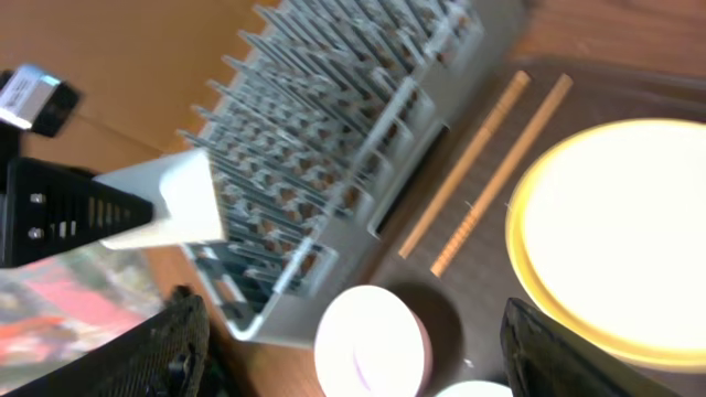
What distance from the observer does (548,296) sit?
0.980ft

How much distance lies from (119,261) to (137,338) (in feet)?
2.97

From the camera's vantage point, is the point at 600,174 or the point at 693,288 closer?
the point at 693,288

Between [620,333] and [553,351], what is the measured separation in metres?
0.26

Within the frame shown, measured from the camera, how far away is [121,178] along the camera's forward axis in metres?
0.26

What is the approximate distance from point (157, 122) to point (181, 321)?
853mm

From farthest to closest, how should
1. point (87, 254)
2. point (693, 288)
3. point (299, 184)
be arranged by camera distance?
point (87, 254) > point (299, 184) > point (693, 288)

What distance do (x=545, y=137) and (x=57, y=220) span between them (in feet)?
1.30

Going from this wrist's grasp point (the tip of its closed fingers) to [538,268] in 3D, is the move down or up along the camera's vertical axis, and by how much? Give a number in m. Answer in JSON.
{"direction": "down", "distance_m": 0.028}

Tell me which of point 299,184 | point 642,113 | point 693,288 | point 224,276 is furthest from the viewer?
point 299,184

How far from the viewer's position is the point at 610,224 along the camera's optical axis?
0.958 feet

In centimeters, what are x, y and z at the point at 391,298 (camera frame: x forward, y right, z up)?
(34.4, 4.0, -9.7)

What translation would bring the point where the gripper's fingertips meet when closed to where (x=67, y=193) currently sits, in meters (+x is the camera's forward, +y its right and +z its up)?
(0.116, -0.167, 0.037)

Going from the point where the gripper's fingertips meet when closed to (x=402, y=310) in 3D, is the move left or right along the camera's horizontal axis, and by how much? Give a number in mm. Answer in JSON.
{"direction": "right", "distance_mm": 49}

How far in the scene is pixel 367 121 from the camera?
0.49 m

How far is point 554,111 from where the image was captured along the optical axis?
35.1 centimetres

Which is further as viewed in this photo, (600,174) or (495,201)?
(495,201)

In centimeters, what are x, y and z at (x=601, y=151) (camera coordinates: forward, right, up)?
(30.5, 21.7, 3.9)

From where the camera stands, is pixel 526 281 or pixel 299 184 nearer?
pixel 526 281

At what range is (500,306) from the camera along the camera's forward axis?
12.72 inches

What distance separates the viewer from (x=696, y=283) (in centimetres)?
25.0

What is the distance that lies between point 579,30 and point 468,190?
0.657 feet

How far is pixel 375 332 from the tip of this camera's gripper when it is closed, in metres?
0.31

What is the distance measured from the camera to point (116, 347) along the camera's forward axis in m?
0.07

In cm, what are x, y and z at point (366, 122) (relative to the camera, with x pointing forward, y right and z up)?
(48.9, 2.3, 10.1)

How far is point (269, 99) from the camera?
0.66m

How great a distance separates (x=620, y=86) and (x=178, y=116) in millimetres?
835
